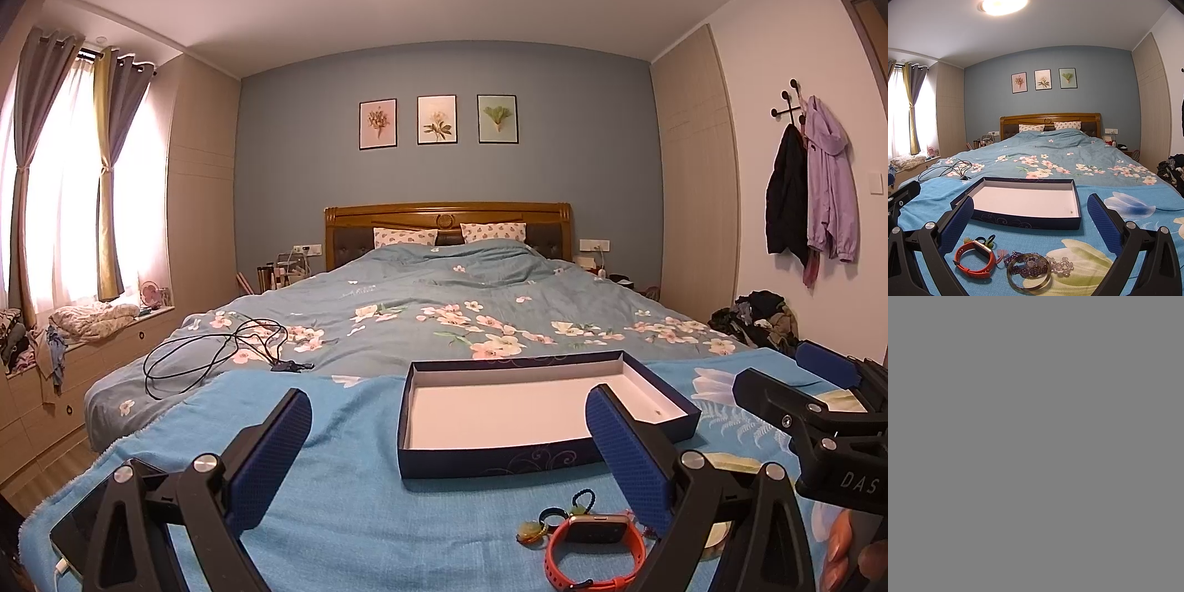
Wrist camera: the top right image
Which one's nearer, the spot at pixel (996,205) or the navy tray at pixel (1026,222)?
the navy tray at pixel (1026,222)

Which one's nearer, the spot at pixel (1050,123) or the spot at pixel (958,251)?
the spot at pixel (958,251)

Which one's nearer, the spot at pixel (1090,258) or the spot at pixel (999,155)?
the spot at pixel (1090,258)

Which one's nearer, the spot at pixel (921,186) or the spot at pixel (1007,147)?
the spot at pixel (921,186)

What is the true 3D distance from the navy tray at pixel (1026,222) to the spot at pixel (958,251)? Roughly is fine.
14 centimetres

